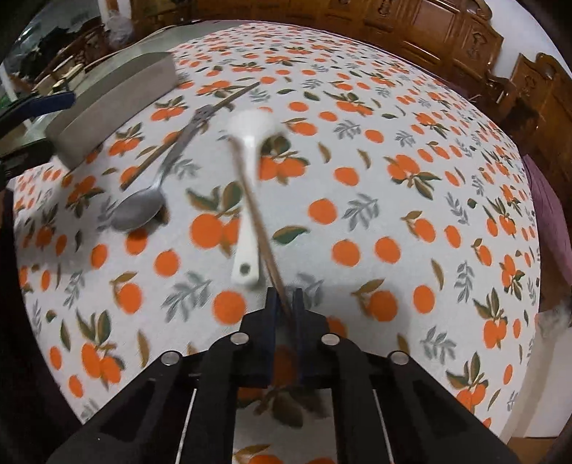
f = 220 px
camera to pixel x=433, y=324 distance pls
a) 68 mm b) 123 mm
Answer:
b
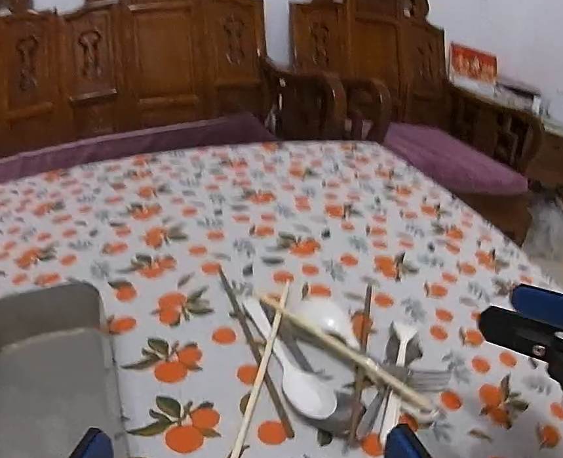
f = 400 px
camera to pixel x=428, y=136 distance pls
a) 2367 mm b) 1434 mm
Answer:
b
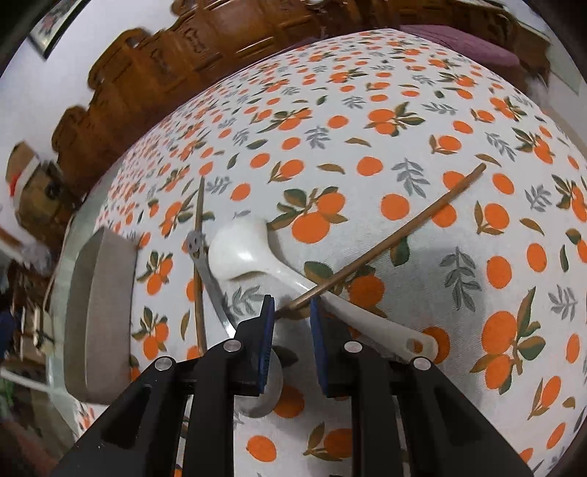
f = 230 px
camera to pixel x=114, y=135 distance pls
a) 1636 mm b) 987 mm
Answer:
b
